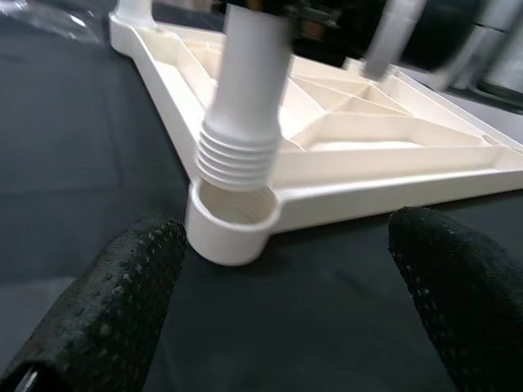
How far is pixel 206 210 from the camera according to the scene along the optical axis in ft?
0.586

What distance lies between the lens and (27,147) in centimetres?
22.2

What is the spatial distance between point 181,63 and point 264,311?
30.3 cm

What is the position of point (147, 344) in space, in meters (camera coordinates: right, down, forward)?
(-0.024, 0.031, 0.071)

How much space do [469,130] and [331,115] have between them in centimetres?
24.8

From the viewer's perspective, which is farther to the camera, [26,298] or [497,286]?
[26,298]

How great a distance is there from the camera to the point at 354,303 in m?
0.198

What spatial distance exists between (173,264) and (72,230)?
4.84 inches

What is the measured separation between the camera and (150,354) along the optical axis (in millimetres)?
73

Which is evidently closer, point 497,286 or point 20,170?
point 497,286

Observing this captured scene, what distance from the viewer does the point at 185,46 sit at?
0.375m

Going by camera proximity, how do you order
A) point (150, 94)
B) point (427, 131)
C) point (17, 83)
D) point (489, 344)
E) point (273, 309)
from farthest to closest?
point (427, 131)
point (150, 94)
point (17, 83)
point (273, 309)
point (489, 344)

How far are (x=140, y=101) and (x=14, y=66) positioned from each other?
109 mm

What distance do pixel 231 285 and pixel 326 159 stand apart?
0.411 ft

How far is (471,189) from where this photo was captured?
33.5cm

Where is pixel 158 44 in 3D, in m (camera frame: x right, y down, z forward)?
(-0.118, -0.173, 0.373)

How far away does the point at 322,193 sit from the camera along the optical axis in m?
0.215

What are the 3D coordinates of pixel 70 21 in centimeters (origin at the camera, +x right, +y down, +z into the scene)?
(-23.0, -21.2, 39.8)

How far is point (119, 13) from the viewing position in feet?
1.197

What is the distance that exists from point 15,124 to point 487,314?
0.943 feet

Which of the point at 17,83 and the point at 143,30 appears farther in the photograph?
the point at 143,30

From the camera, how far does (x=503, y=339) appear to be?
5.9cm

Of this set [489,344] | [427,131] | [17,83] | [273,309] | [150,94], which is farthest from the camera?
[427,131]
